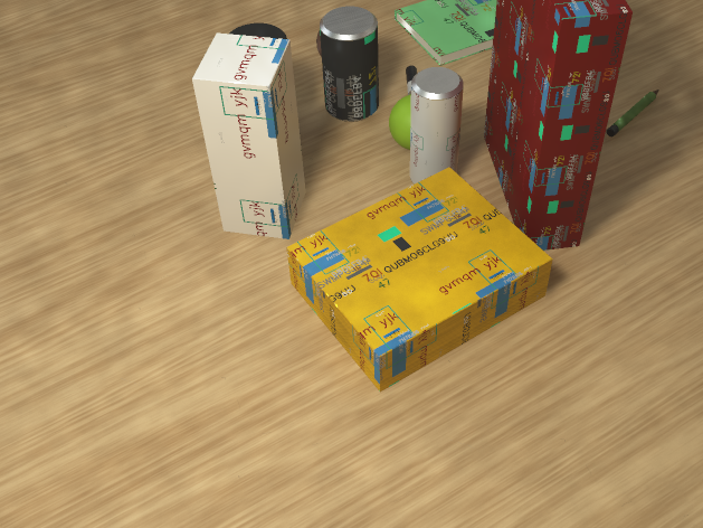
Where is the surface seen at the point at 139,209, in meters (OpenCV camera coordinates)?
(-0.235, -0.060, 0.979)

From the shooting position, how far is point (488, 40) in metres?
1.15

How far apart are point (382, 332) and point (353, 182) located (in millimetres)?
263

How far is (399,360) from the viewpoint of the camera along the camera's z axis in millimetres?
790

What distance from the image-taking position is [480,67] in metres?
1.13

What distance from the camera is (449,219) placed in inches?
34.35

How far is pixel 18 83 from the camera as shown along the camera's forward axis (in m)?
1.14

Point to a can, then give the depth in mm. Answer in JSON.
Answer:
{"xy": [435, 122], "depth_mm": 903}

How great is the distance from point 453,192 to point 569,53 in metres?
0.21

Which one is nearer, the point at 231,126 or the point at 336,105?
the point at 231,126

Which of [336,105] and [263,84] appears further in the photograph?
[336,105]

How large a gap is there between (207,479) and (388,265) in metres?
0.25

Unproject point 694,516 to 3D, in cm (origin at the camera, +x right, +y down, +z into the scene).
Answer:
(27.9, 20.5, 71.7)

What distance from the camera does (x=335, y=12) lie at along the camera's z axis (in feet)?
3.30

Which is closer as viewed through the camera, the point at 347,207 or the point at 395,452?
the point at 395,452

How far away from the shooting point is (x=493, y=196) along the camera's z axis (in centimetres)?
97.3

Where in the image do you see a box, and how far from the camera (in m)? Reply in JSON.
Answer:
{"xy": [552, 105], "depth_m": 0.773}

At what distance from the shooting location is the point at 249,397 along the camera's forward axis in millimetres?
809

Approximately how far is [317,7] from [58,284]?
56.4 cm
